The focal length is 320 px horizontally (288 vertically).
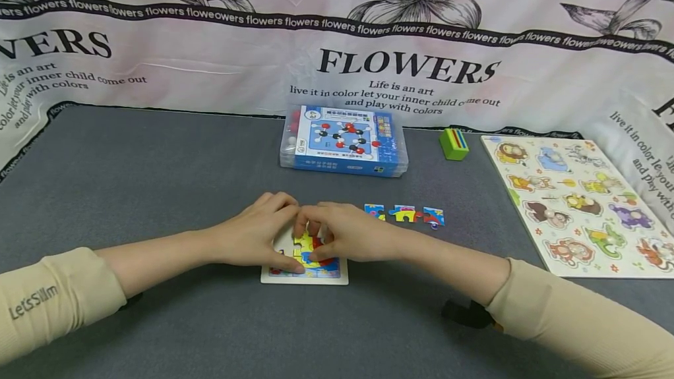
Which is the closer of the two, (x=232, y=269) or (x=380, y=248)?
(x=380, y=248)

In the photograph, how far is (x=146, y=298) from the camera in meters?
0.36

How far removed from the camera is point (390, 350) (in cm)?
36.9

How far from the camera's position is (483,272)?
317 millimetres

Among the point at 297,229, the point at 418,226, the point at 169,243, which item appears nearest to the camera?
the point at 169,243

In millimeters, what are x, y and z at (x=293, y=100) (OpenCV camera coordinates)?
(-79, -177, 564)

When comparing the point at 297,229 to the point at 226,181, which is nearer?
the point at 297,229

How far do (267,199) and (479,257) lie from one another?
0.836 ft

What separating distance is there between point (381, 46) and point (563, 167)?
1.317ft

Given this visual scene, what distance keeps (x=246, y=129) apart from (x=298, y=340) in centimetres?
38.7

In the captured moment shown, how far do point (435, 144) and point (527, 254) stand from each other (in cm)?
24.6

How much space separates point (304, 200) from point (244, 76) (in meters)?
0.26

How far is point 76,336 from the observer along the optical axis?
1.073 ft

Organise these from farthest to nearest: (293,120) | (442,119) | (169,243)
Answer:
(442,119), (293,120), (169,243)

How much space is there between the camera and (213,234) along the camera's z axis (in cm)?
34.4

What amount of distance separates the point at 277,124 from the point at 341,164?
169 millimetres

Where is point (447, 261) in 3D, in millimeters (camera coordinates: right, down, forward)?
(108, 78, 326)

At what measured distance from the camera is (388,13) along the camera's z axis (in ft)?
1.49

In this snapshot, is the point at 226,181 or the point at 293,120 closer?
the point at 226,181

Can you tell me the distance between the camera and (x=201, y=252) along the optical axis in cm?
32.8

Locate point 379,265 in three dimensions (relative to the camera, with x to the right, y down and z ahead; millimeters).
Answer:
(55, 110, 430)

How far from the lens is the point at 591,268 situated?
1.548ft

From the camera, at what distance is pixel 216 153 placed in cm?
51.4
